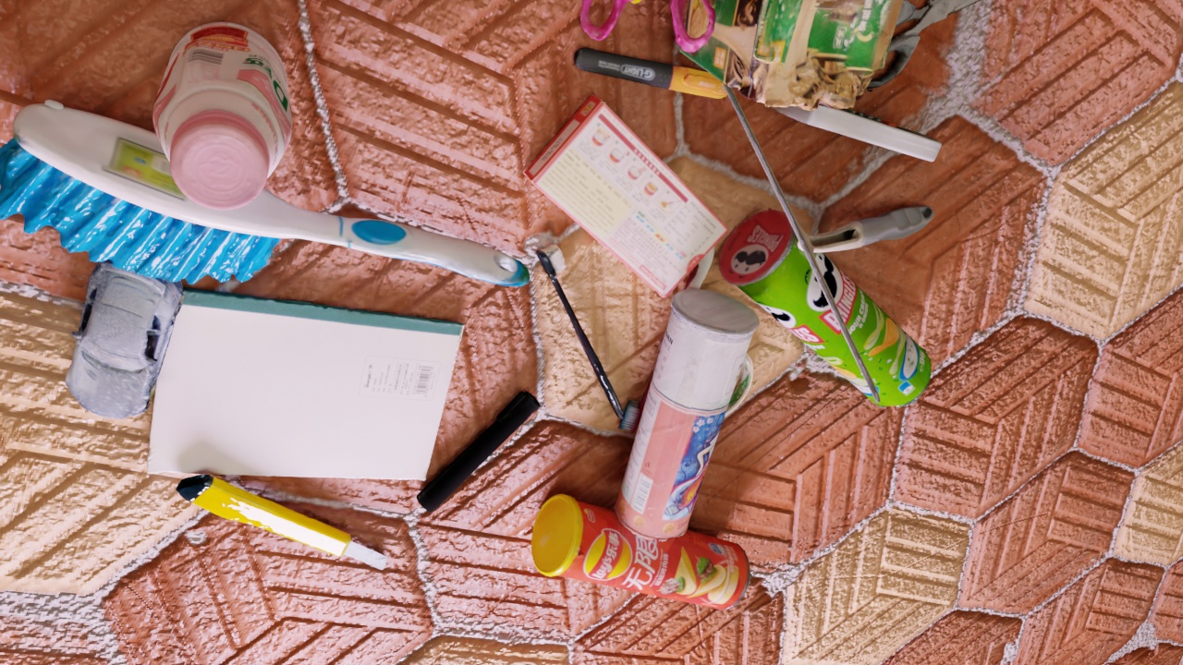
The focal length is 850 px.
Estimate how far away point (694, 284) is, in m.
0.718
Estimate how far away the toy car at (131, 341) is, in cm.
55.8
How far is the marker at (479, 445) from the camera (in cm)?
71.1
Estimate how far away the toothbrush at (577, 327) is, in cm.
69.6
